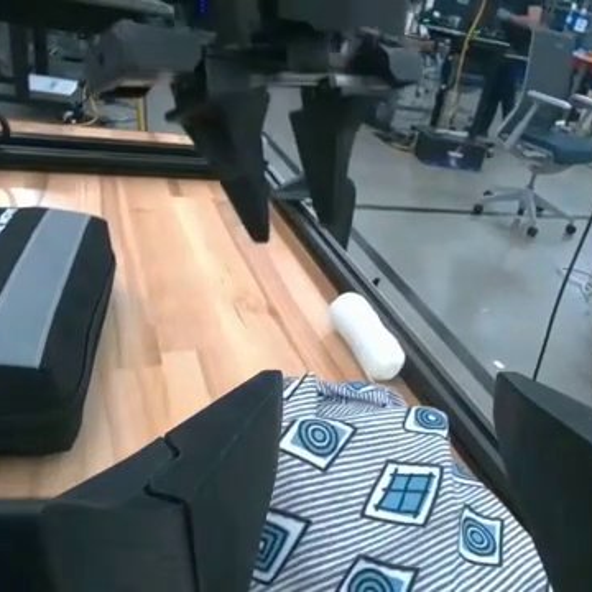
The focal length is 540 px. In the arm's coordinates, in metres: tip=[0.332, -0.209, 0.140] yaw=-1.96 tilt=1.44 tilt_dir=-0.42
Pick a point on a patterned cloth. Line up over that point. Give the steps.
Patterned cloth: pixel (387, 525)
Going straight down, the gripper lands at: (351, 527)
Error right in the picture ~ 0.010 m
Error up in the picture ~ 0.004 m
Picture right, in the arm's axes = (cos(yaw), sin(yaw)) = (cos(-1.96), sin(-1.96)) = (-0.379, -0.925)
Picture up, in the arm's axes = (-sin(yaw), cos(yaw)) = (0.925, -0.379)
Move = error right * picture right + error up * picture up = 0.010 * (-0.379, -0.925) + 0.004 * (0.925, -0.379) = (0.000, -0.011) m
Target = tip + move = (0.332, -0.209) + (0.000, -0.011) = (0.332, -0.220) m
Distance to move = sqrt(0.000**2 + (-0.011)**2) = 0.011 m
Lined up before the move (within 0.02 m)? 0.011 < 0.02, so yes
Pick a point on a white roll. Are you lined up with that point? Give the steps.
White roll: pixel (379, 354)
Going straight down, the gripper lands at: (351, 527)
Error right in the picture ~ 0.039 m
Error up in the picture ~ 0.210 m
Picture right, in the arm's axes = (cos(yaw), sin(yaw)) = (cos(-1.96), sin(-1.96)) = (-0.379, -0.925)
Picture up, in the arm's axes = (-sin(yaw), cos(yaw)) = (0.925, -0.379)
Move = error right * picture right + error up * picture up = 0.039 * (-0.379, -0.925) + 0.210 * (0.925, -0.379) = (0.179, -0.116) m
Target = tip + move = (0.332, -0.209) + (0.179, -0.116) = (0.511, -0.325) m
Distance to move = sqrt(0.179**2 + (-0.116)**2) = 0.213 m
Lined up (within 0.02 m)? 0.213 >= 0.02, so no
